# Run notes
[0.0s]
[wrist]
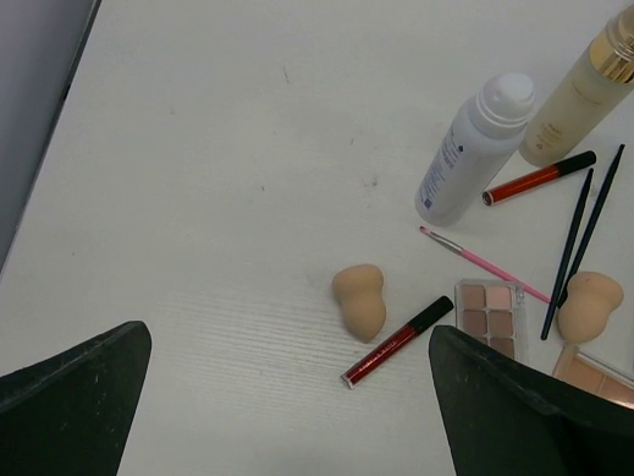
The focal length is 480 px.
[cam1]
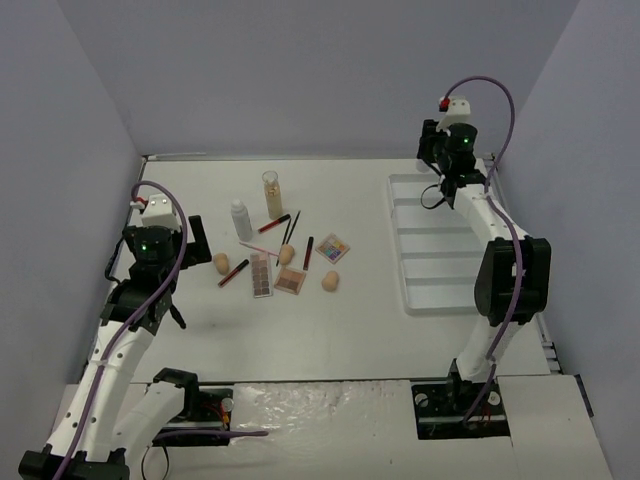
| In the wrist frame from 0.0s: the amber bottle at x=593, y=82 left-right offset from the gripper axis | Right by 197 mm |
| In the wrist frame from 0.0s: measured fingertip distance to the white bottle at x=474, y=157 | 203 mm |
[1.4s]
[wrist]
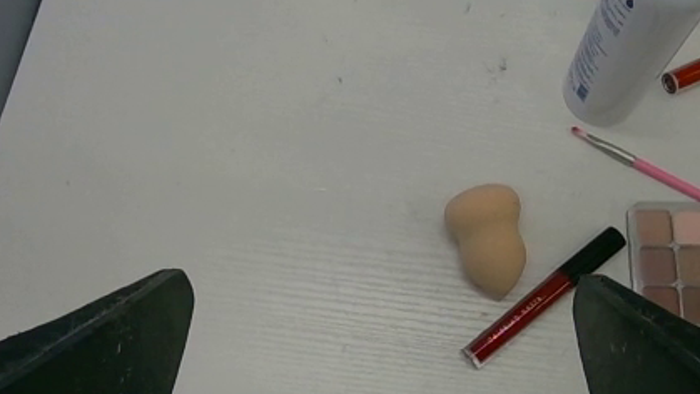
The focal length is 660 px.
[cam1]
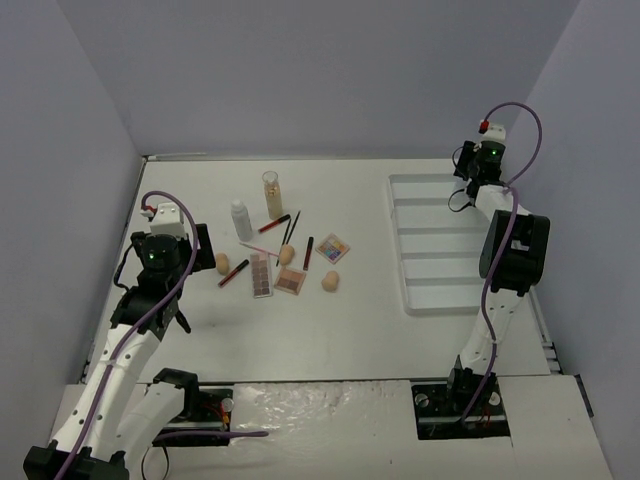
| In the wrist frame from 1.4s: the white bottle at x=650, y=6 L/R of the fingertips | Right |
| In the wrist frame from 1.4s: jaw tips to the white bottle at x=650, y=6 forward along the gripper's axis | 149 mm |
